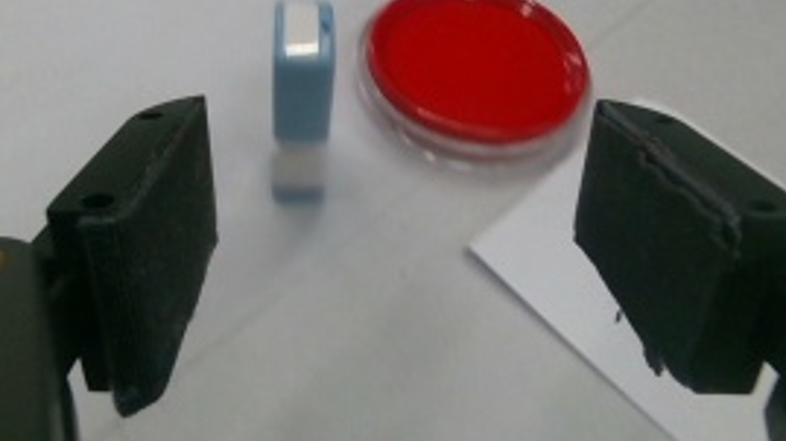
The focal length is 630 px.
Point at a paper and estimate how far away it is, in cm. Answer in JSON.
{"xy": [527, 249], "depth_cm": 18.8}
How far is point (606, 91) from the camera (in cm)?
23.2
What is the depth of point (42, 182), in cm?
18.7
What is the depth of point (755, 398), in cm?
16.8
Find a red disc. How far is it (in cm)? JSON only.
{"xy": [474, 56], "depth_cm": 21.7}
